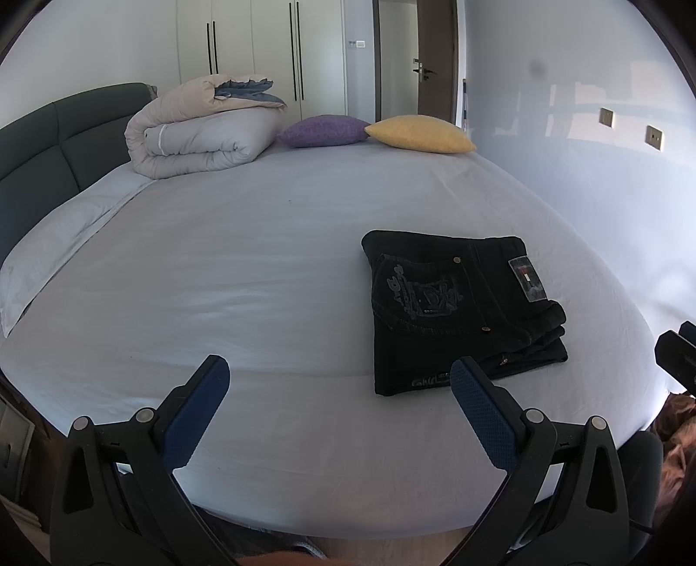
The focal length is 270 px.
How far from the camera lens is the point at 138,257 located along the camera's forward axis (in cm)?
50.2

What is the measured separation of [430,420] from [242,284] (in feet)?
1.096

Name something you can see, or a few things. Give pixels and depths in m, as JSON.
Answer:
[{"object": "bed", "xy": [244, 261], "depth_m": 0.459}]

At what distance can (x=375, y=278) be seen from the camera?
1.244 ft

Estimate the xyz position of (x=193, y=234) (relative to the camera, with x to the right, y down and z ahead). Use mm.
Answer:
(-349, -121, 549)

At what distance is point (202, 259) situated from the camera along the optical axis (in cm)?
47.3

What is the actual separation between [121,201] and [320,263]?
104.4 cm

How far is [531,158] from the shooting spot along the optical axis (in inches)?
57.93

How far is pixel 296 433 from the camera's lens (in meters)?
0.236

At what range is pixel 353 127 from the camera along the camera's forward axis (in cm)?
109.4

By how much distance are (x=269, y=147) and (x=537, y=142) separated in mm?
1789

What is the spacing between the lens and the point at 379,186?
0.682 m

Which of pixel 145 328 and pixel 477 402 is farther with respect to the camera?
pixel 145 328

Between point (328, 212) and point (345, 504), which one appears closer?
point (345, 504)

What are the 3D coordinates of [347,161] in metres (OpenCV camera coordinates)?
(0.013, -0.443, 0.883)

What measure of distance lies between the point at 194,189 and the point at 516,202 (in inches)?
40.67

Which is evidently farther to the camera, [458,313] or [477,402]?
[458,313]

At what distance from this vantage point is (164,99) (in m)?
0.769
